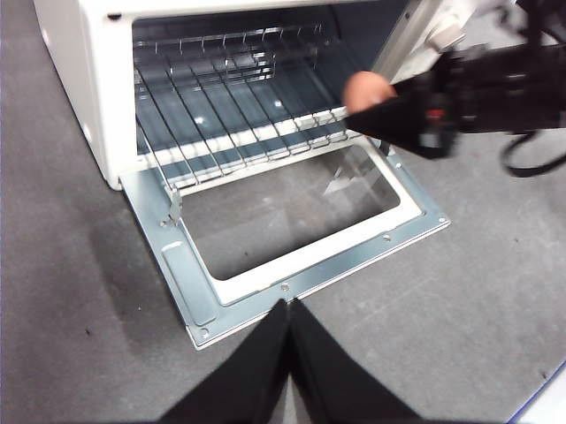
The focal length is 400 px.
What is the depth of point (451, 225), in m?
0.491
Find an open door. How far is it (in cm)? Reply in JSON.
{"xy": [190, 292], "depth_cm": 32.0}
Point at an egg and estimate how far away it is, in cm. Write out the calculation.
Pixel: (367, 88)
Edges: (343, 99), (386, 79)
Size in the image = sqrt((386 - 343)^2 + (99 - 79)^2) = 47 px
Actual size: about 3.9 cm
Depth = focal length * actual size / size in the image = 400 * 3.9 / 47 = 33.2 cm
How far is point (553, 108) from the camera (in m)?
0.265
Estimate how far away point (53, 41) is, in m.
0.355
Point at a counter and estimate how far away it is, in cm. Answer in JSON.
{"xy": [62, 266], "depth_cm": 33.5}
